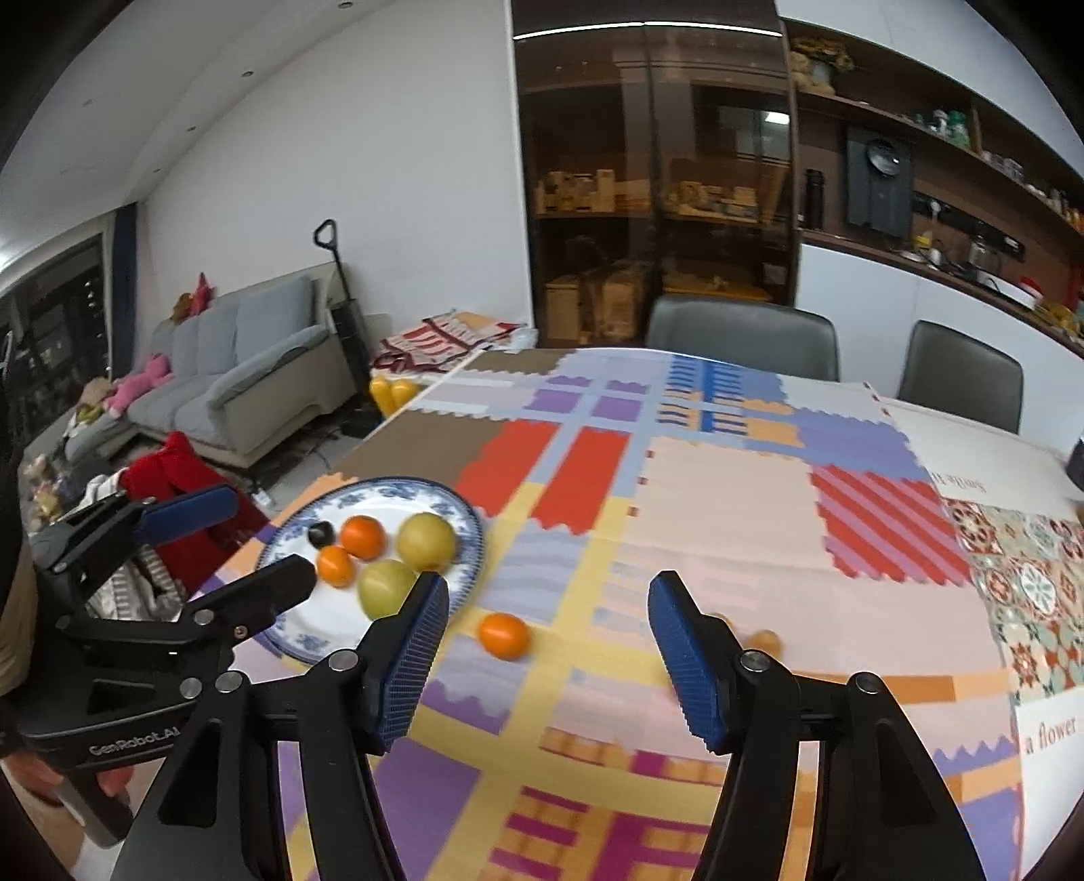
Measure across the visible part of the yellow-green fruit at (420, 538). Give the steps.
True size ≈ 4.7 cm
Opposite edges: (402, 525), (451, 561)
Size in pixels = √((451 − 402)² + (561 − 525)²) = 61 px
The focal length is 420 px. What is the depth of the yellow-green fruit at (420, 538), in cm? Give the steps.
Depth = focal length × true size ÷ size in pixels = 420 × 4.7 ÷ 61 = 32.4 cm
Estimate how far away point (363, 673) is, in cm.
7.2
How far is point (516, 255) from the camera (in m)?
1.549
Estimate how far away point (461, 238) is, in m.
1.568
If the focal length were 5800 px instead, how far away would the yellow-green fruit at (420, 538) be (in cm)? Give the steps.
Depth = focal length × true size ÷ size in pixels = 5800 × 4.7 ÷ 61 = 446.9 cm
